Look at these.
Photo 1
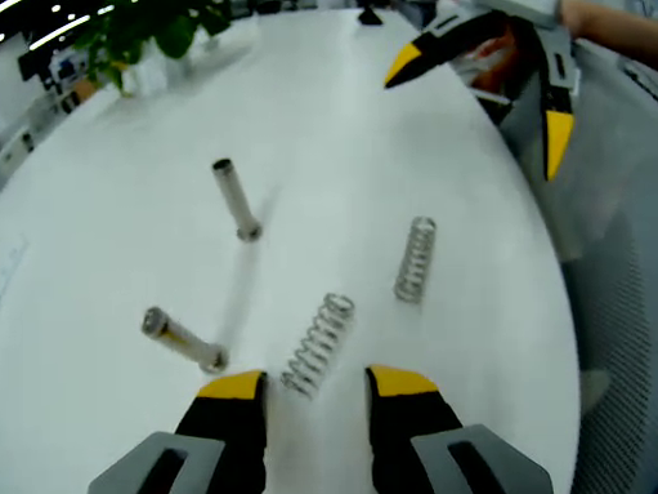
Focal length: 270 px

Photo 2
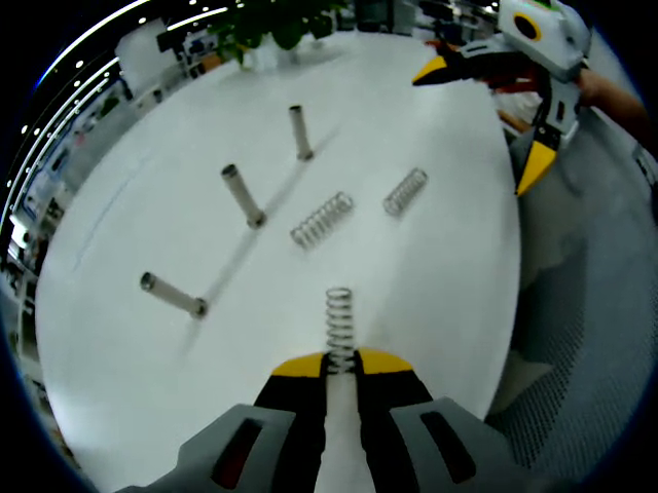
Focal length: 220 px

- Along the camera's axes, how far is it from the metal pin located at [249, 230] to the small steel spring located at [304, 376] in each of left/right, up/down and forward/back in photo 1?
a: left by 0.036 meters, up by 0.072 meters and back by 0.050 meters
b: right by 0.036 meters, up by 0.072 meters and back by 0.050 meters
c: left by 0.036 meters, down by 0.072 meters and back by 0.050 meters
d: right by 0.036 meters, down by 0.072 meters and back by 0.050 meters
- d
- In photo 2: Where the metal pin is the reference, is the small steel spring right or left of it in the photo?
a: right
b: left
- a
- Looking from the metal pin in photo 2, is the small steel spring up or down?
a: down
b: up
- a
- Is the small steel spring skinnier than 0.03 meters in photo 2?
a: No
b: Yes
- b
